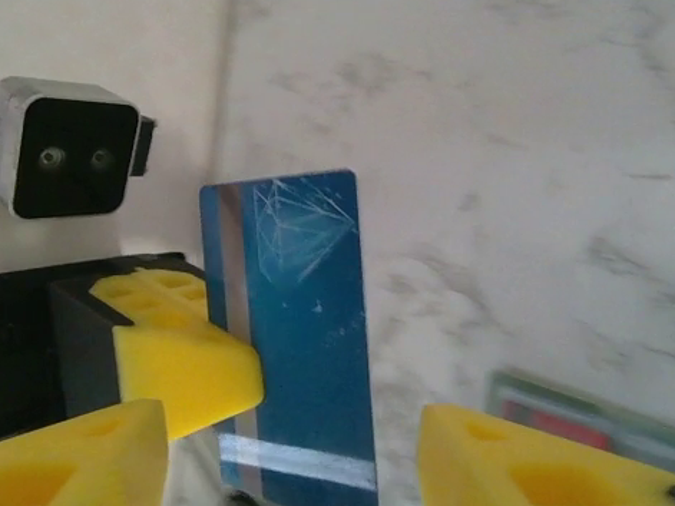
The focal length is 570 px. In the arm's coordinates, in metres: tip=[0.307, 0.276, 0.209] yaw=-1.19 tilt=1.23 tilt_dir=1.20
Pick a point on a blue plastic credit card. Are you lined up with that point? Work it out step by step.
Blue plastic credit card: at (281, 237)
Spot straight below the gripper: right of the picture
Offset right in the picture ≈ -0.034 m
Offset up in the picture ≈ 0.042 m
Picture right, in the arm's axes = (cos(yaw), sin(yaw)) = (cos(-1.19), sin(-1.19)) = (0.372, -0.928)
Picture up, in the arm's axes = (-sin(yaw), cos(yaw)) = (0.928, 0.372)
Move = offset right × picture right + offset up × picture up = -0.034 × (0.372, -0.928) + 0.042 × (0.928, 0.372) = (0.026, 0.047) m
New position = tip + move = (0.307, 0.276) + (0.026, 0.047) = (0.333, 0.323) m
Distance to move = √(0.026² + 0.047²) = 0.054 m
Lined up (within 0.02 m)? 0.054 ≥ 0.02, so no
